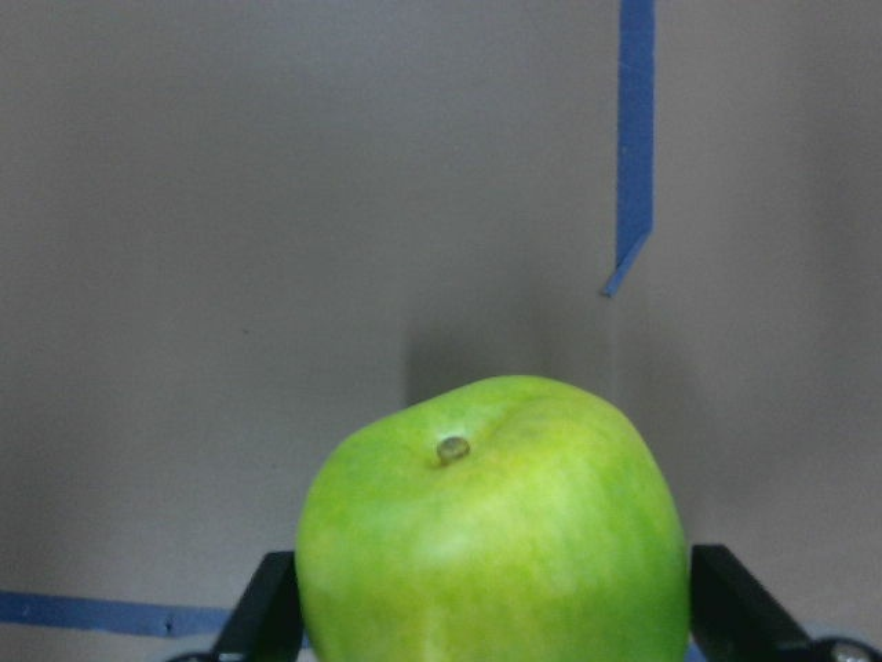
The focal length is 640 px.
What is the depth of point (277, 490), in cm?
19.2
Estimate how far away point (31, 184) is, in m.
0.208
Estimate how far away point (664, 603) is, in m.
0.121
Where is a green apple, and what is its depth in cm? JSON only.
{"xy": [494, 523], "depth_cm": 11.3}
